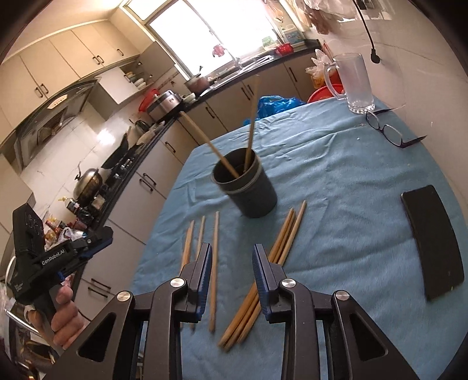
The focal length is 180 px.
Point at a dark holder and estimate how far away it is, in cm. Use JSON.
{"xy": [252, 193], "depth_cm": 27.4}
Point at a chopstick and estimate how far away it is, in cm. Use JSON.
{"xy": [221, 157], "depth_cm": 29.6}
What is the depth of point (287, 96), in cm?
120.9
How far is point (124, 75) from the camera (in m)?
1.28
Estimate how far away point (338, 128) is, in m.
0.34
